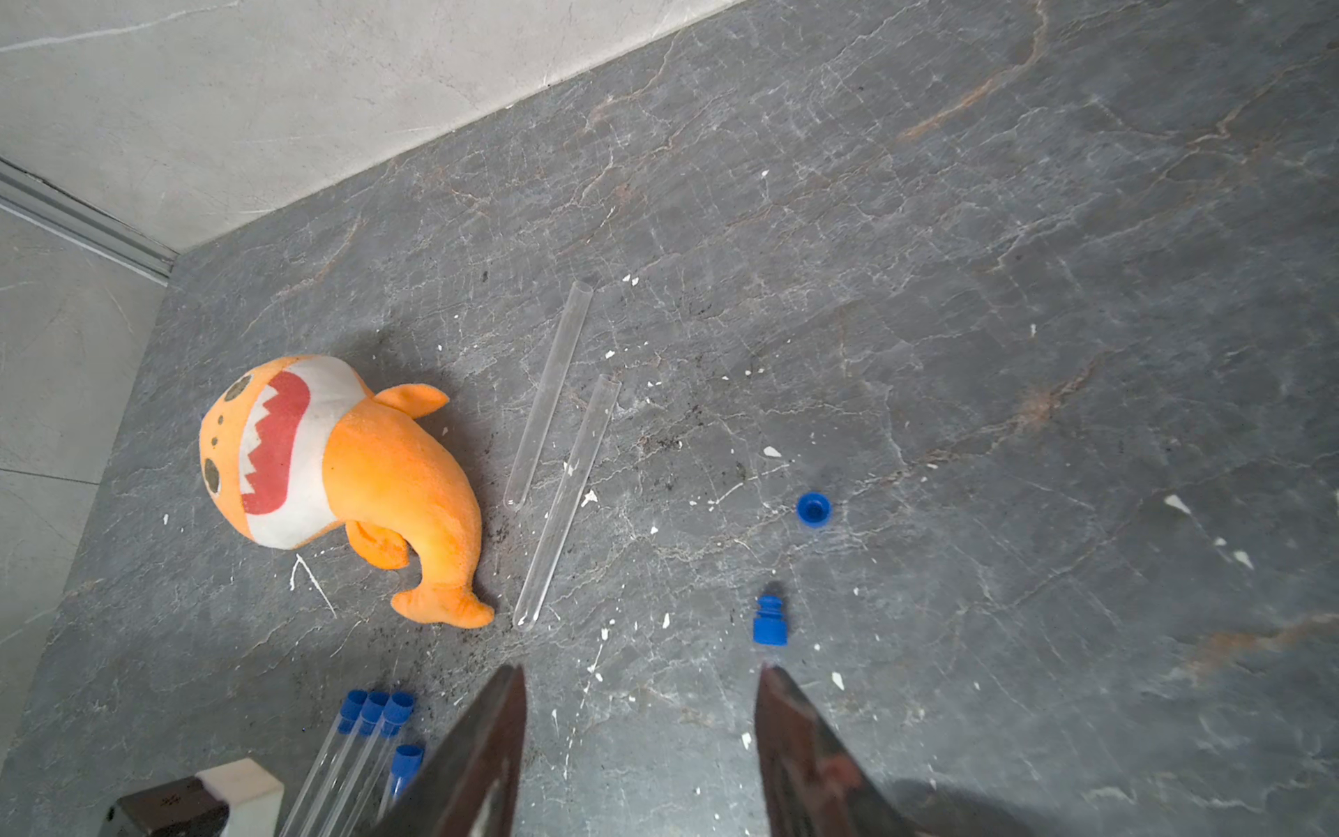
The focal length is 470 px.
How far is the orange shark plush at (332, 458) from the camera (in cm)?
29.5
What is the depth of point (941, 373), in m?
0.234
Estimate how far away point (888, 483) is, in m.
0.229
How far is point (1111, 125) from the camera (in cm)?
23.8
